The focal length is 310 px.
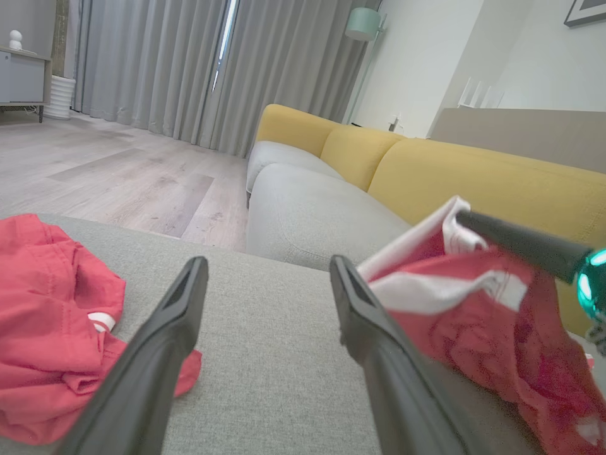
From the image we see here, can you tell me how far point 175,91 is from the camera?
10.698 feet

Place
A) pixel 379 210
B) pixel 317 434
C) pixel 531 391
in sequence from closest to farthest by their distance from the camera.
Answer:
pixel 317 434 < pixel 531 391 < pixel 379 210

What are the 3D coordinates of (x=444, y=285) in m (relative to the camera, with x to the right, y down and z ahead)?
(0.105, 0.044, 0.242)

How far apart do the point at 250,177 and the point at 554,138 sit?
4.615 ft

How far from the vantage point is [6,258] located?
20.3 centimetres

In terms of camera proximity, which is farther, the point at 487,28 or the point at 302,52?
the point at 302,52

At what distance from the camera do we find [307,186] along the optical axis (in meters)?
1.158

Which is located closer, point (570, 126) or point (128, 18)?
point (570, 126)

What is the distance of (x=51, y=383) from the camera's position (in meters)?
0.154

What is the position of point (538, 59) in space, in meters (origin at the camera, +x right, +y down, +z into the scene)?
(1.161, -0.831, 1.650)

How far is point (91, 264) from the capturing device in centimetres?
25.4

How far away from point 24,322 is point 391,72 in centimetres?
296.7

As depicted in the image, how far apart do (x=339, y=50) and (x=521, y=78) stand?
216.1cm

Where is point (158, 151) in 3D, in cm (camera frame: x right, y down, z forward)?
(-123.1, -64.5, 253.1)

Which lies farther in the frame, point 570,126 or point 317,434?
point 570,126

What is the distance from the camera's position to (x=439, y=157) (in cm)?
128.8

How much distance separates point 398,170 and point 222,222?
88.7 centimetres

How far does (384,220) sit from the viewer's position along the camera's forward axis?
102.2cm

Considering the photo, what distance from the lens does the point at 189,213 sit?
59.19 inches

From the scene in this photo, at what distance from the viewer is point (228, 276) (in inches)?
14.28

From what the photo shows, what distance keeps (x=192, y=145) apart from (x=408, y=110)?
2239mm

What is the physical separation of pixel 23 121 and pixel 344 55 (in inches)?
121.18

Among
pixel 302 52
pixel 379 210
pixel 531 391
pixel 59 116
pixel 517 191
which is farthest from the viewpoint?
pixel 302 52
